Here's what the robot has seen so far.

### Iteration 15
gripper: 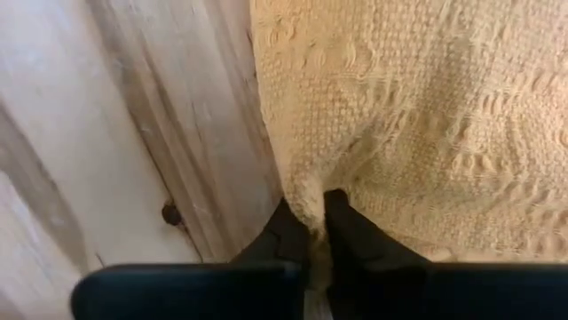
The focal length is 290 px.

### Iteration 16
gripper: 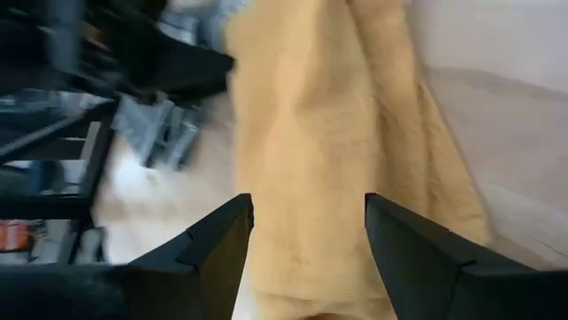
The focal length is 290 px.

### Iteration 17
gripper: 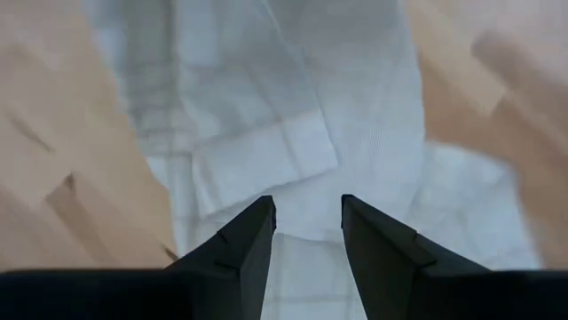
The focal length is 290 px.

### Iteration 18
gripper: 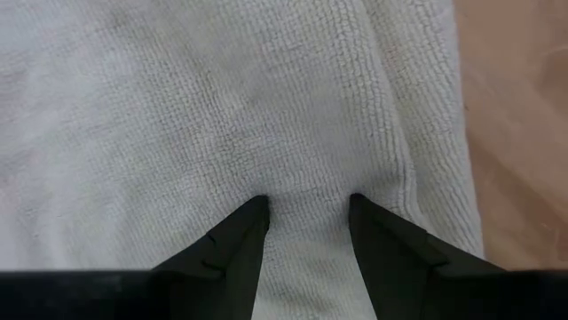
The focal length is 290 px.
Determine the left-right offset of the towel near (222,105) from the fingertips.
3.3 cm to the left.
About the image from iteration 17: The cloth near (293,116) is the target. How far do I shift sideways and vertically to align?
0.3 cm to the left, 0.4 cm up.
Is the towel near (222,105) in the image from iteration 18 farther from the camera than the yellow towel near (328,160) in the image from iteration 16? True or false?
False.
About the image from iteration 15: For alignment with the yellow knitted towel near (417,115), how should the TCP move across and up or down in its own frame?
3.3 cm to the right, 3.6 cm up.
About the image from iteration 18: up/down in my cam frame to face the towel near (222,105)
Up.
